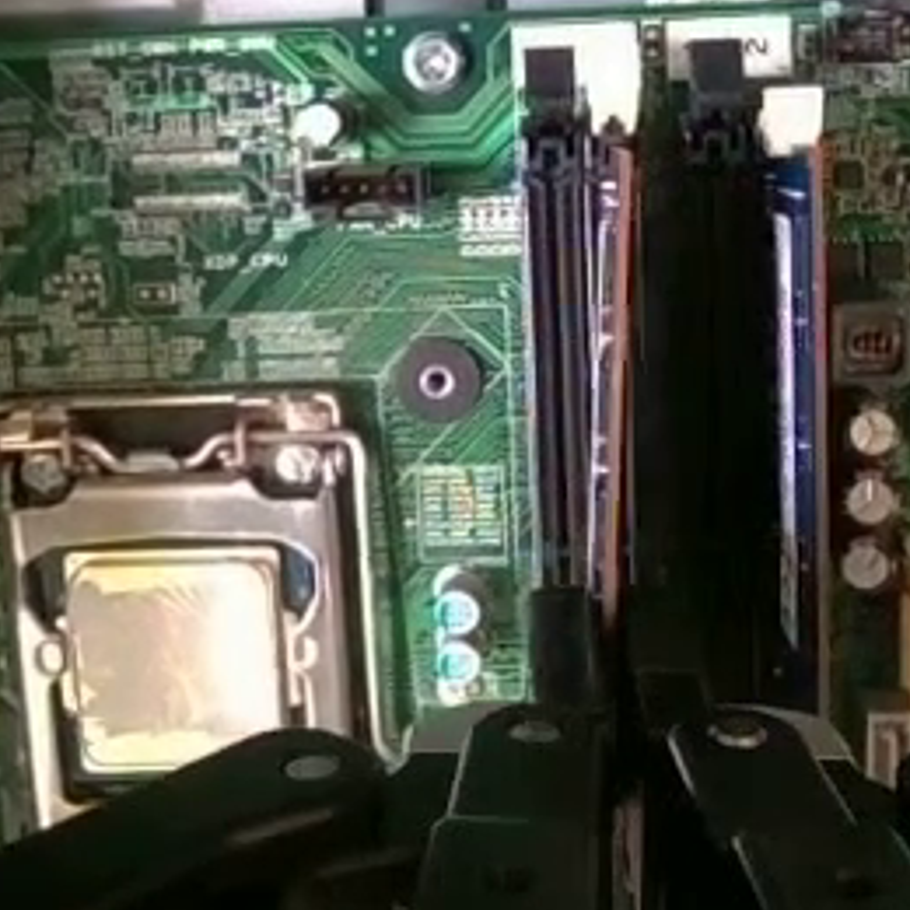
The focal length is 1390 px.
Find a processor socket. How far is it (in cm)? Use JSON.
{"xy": [187, 526], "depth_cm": 19.0}
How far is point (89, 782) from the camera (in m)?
0.196
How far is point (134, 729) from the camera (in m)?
0.195
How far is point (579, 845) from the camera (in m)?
0.097
